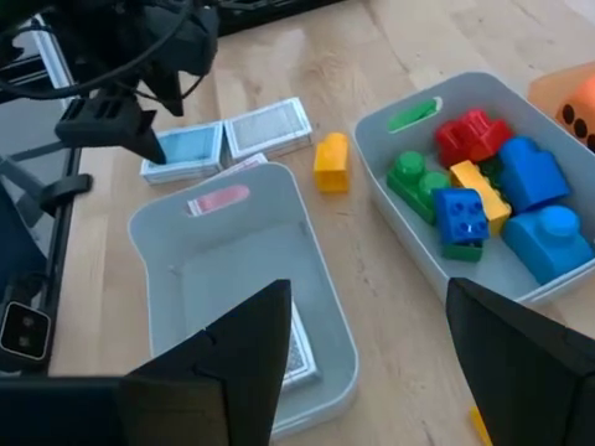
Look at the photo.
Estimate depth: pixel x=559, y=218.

Approximately 26.8cm

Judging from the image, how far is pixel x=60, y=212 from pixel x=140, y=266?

Approximately 14.4cm

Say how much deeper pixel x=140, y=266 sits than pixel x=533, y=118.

Approximately 9.6cm

